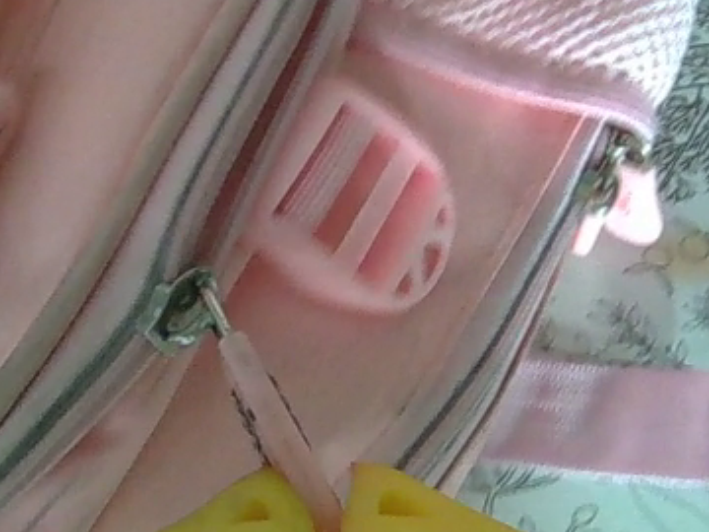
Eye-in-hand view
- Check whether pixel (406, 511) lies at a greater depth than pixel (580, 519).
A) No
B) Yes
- A
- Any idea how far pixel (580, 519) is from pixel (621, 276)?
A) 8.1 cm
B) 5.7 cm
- B
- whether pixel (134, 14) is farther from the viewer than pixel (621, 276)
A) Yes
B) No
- B
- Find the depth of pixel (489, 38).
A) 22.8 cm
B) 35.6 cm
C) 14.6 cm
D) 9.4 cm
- C
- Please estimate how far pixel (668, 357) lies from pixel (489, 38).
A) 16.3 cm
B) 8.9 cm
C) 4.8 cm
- B
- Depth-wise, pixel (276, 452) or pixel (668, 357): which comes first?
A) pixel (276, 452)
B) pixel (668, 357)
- A
